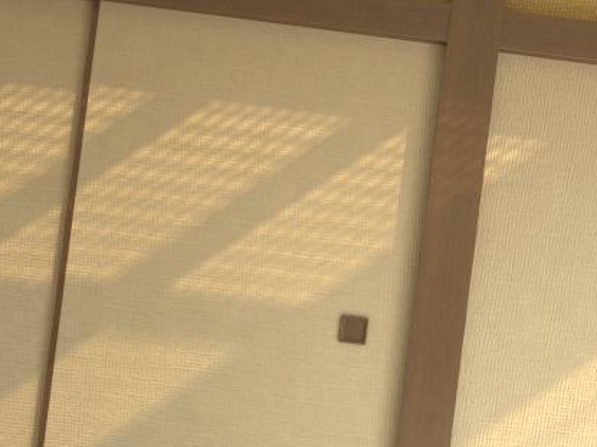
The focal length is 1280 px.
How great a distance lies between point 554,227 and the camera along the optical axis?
463cm

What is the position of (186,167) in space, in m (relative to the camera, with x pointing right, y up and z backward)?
(-0.40, 0.20, -4.77)

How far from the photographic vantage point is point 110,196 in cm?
479

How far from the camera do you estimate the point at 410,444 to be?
453 cm

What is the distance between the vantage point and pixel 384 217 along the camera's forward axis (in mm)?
4692

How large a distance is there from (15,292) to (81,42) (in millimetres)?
946

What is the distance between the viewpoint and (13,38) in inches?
193

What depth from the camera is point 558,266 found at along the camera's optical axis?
4615mm

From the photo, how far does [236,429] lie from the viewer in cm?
467

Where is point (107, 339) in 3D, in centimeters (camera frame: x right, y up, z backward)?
(-69, -43, -474)

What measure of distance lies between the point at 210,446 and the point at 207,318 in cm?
47

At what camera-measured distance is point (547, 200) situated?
15.2 ft

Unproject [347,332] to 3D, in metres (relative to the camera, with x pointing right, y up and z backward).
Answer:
(0.18, -0.40, -4.67)

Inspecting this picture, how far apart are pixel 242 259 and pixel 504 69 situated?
119 centimetres

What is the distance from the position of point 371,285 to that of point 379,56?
0.84m

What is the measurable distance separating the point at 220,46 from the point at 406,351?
4.28 feet

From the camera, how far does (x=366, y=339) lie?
4.65 meters

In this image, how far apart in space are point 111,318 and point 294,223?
2.45 feet

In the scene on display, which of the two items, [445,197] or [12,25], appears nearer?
[445,197]
